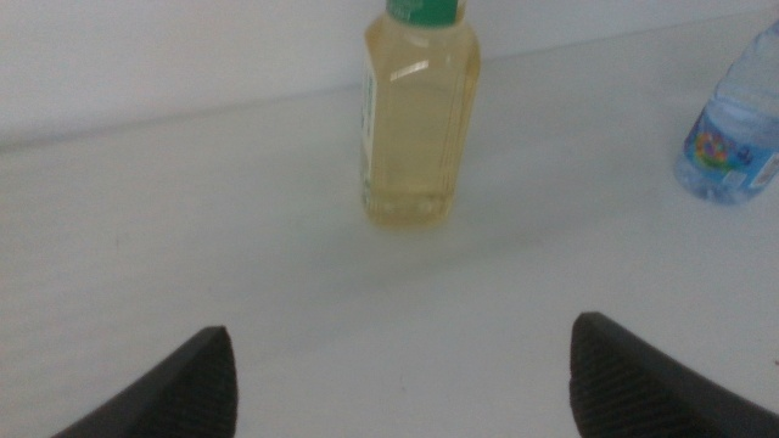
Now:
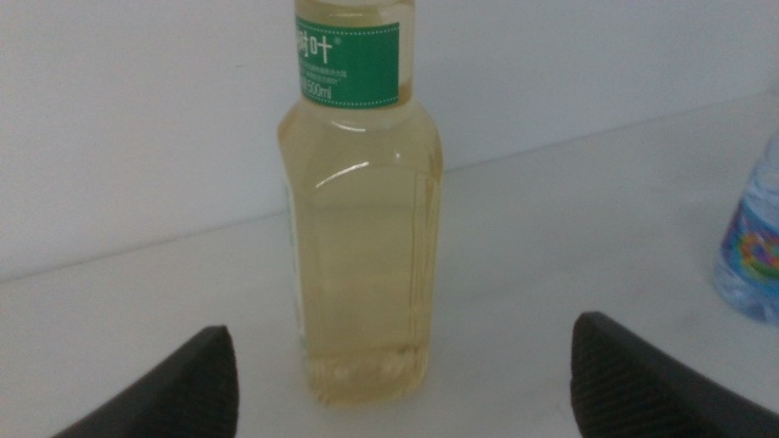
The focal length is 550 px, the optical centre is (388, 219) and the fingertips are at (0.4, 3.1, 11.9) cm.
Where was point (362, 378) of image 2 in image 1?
[403, 212]
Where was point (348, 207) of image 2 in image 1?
[411, 95]
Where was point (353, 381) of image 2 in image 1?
[397, 213]
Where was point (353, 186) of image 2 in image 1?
[416, 81]
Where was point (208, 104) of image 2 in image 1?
out of view
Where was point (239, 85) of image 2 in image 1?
out of view
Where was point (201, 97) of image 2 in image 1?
out of view
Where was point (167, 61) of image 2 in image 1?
out of view
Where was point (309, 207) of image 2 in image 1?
[385, 94]
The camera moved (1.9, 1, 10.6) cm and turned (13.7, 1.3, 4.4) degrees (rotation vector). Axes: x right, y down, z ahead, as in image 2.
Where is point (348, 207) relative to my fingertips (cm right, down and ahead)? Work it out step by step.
Match in image 1: (411, 95)
Lens distortion: small
Corrected for the turn = (411, 95) rotated by (-13.7, -1.3, -4.4) degrees = (394, 228)
Parallax in x = 394 - 348 = 46 px
Pixels from centre = 394 - 388 = 6 px
Depth = (focal length · move right - pixels from centre · move ahead) / parallax = (550 · 1.9 - 6 · 10.6) / 46 = (1045 - 63.6) / 46 = 981.4 / 46 = 21.3 cm
Right of the camera = (x - centre x) · depth / focal length = (348 - 388) · 21.3 / 550 = -1.5 cm
Down from the camera = (y - centre y) · depth / focal length = (207 - 219) · 21.3 / 550 = -0.5 cm
From the fingertips = (right, down, depth) - fingertips = (-1.5, -0.5, 21.3) - (0.4, 3.1, 11.9) = (-1.9, -3.6, 9.4) cm
Would the fingertips close on that exact spot? no
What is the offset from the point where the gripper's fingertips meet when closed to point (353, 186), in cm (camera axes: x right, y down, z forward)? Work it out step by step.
Match in image 1: (416, 81)
Lens distortion: small
Corrected for the turn = (416, 81) rotated by (-13.7, -1.3, -4.4) degrees = (397, 214)
Parallax in x = 397 - 353 = 44 px
Pixels from centre = 397 - 388 = 9 px
Depth = (focal length · move right - pixels from centre · move ahead) / parallax = (550 · 1.9 - 9 · 10.6) / 44 = (1045 - 95.4) / 44 = 949.6 / 44 = 21.6 cm
Right of the camera = (x - centre x) · depth / focal length = (353 - 388) · 21.6 / 550 = -1.4 cm
Down from the camera = (y - centre y) · depth / focal length = (186 - 219) · 21.6 / 550 = -1.3 cm
From the fingertips = (right, down, depth) - fingertips = (-1.4, -1.3, 21.6) - (0.4, 3.1, 11.9) = (-1.8, -4.4, 9.7) cm
Would the fingertips close on that exact spot? no
